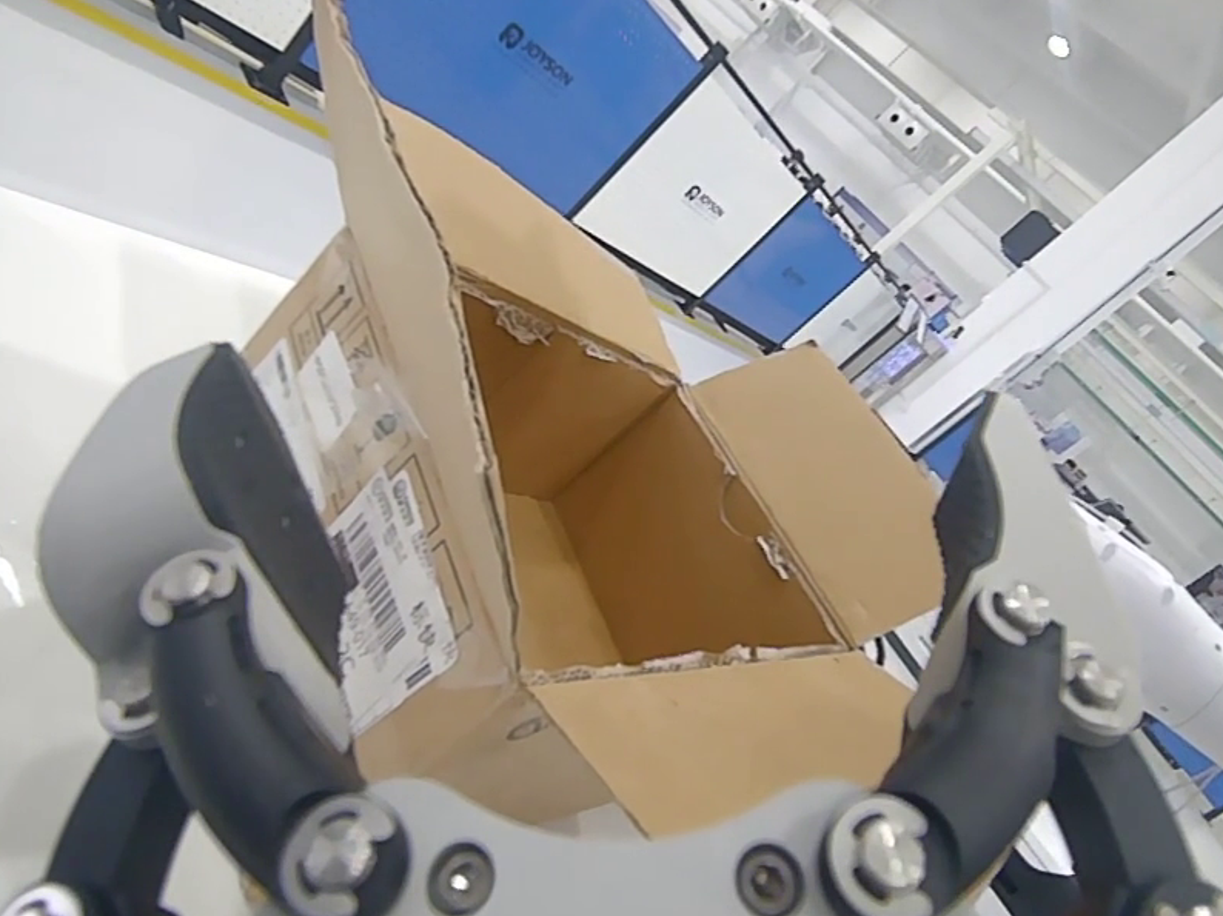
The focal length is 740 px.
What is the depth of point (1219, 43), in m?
6.161
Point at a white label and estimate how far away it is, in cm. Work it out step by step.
Position in the image: (396, 636)
Endpoints: (365, 489), (406, 696)
Apparent size = sqrt((406 - 365)^2 + (696 - 489)^2) = 211 px
Physical size: about 7.6 cm
Distance = focal length * physical size / apparent size = 740 * 7.6 / 211 = 26.7 cm
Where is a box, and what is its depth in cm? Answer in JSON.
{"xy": [623, 585], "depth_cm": 56.1}
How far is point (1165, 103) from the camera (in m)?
6.543
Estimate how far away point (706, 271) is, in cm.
427.0
